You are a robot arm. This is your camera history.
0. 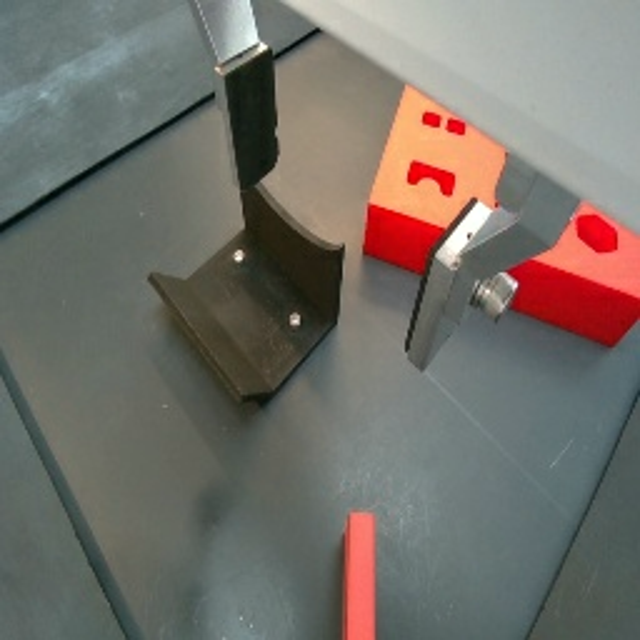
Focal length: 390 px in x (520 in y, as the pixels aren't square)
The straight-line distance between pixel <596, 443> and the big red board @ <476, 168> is 7.9 inches.
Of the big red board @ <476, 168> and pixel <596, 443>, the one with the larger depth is the big red board @ <476, 168>.
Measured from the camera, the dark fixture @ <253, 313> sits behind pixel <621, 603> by 4.6 inches.
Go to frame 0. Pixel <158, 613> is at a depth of 9.7 inches.
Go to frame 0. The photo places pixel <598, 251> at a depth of 13.5 inches.
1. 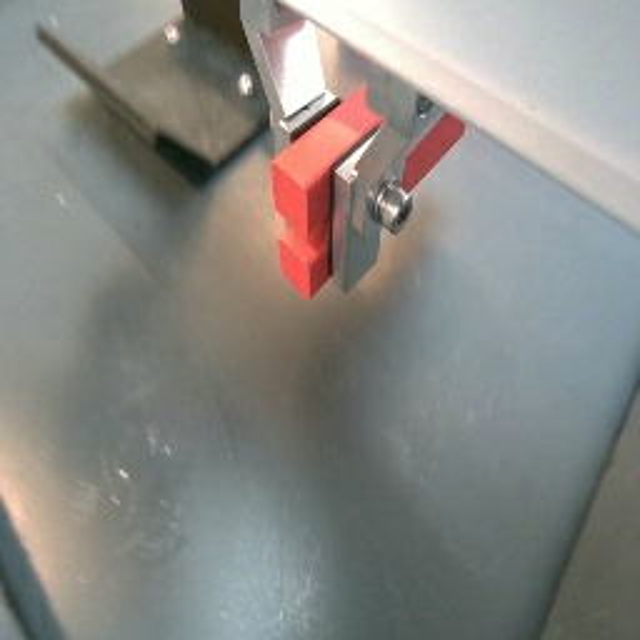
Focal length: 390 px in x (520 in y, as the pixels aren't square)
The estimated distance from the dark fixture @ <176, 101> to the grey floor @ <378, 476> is 8.1 inches.
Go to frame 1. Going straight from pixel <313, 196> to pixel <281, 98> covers 1.2 inches.
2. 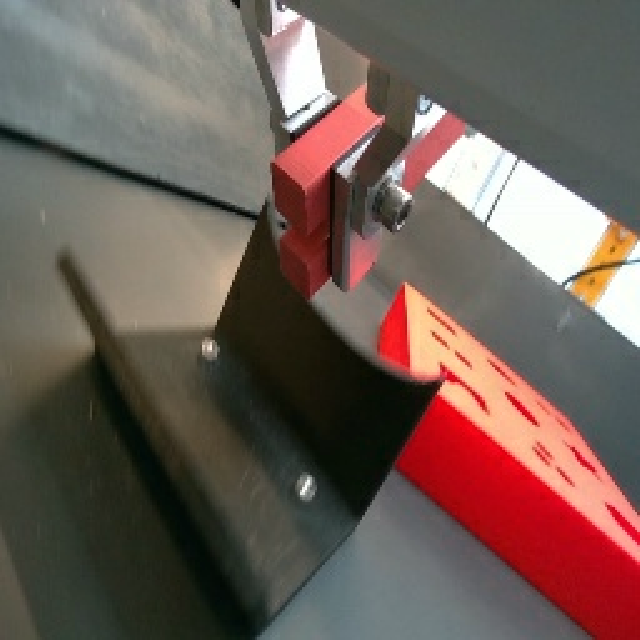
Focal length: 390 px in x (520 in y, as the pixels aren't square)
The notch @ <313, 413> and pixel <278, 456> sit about 1.0 inches from each other.
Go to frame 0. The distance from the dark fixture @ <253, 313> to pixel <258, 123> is 7.2 inches.
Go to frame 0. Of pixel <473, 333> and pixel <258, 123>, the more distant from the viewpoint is pixel <473, 333>.
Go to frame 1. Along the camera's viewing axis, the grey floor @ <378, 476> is 5.7 inches out.
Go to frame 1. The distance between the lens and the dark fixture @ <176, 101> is 9.5 inches.
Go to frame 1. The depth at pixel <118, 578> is 5.2 inches.
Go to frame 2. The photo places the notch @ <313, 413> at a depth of 8.0 inches.
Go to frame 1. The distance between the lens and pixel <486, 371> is 6.3 inches.
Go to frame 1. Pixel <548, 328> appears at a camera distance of 6.7 inches.
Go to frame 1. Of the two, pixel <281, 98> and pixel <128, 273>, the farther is pixel <128, 273>.
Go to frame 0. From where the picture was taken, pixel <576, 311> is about 12.9 inches away.
